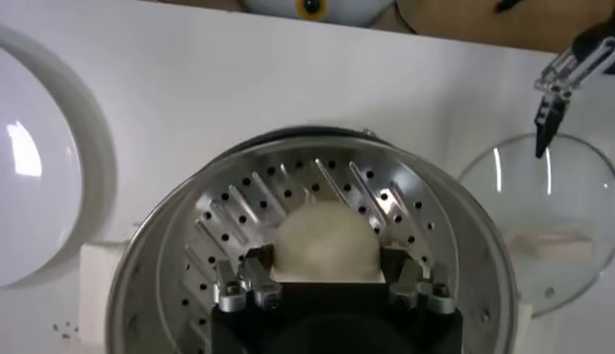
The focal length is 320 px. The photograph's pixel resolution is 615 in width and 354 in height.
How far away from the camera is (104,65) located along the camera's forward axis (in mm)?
377

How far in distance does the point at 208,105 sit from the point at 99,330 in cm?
26.4

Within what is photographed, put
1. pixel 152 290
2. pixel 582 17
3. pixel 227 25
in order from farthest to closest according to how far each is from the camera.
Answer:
pixel 582 17 → pixel 227 25 → pixel 152 290

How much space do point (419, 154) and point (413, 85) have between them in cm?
9.2

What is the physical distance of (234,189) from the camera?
274mm

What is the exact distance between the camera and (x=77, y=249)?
1.379ft

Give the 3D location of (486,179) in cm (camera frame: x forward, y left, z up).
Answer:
(44.3, -24.9, -0.1)

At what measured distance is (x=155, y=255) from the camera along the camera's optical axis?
0.883ft

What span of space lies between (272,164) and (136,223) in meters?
0.260

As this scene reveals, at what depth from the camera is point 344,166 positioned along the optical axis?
27.7cm

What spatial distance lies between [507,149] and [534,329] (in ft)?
1.002

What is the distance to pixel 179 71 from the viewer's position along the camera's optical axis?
38.5cm

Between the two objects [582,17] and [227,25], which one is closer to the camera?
[227,25]

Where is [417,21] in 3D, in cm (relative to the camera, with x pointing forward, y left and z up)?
(112.2, -38.2, 56.1)

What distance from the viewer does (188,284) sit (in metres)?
0.290

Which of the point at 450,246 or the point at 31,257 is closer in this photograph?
the point at 450,246

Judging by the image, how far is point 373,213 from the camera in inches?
11.34

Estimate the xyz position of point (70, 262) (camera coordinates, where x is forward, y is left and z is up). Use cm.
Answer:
(42.3, 32.7, -11.4)

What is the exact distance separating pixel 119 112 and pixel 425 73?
39.2 cm

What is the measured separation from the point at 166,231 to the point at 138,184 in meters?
0.173

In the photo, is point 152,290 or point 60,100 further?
point 60,100

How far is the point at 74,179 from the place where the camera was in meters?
0.378

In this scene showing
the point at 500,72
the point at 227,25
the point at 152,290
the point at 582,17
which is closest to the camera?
the point at 152,290
